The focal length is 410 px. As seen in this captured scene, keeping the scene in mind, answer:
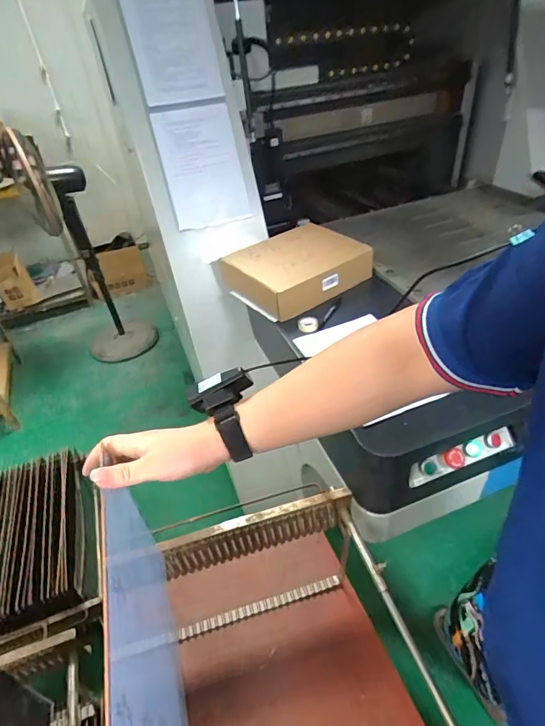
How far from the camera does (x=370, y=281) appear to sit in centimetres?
110.6

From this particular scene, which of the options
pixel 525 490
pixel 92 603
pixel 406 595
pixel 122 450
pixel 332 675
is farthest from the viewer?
pixel 406 595

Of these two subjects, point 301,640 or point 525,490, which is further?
point 301,640

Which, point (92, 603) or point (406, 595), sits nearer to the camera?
point (92, 603)

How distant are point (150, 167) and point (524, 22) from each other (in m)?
1.269

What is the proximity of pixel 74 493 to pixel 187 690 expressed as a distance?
34.46 inches

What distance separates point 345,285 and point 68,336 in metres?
2.119

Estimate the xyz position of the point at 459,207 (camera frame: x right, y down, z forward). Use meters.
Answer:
(0.634, -0.524, 1.400)

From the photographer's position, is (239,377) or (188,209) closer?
(239,377)

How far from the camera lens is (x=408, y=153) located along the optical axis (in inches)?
69.76

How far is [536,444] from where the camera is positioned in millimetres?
333

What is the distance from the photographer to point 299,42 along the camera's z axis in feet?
4.357

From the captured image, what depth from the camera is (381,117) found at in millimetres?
1651

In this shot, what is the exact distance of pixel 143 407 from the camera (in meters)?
2.265

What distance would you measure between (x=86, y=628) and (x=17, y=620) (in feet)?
0.559

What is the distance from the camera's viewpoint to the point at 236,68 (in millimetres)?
1307

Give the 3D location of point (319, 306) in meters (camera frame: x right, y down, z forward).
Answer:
(0.119, -0.145, 1.054)

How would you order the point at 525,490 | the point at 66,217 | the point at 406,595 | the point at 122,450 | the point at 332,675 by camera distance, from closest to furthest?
the point at 525,490 < the point at 122,450 < the point at 332,675 < the point at 406,595 < the point at 66,217

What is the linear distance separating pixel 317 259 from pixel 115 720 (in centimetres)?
100.7

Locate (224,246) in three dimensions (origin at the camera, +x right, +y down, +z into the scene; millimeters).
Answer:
(-153, -370, 1321)

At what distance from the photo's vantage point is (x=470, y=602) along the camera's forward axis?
602 mm

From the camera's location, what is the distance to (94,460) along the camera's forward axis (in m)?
0.436

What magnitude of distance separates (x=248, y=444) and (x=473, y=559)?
1257 mm
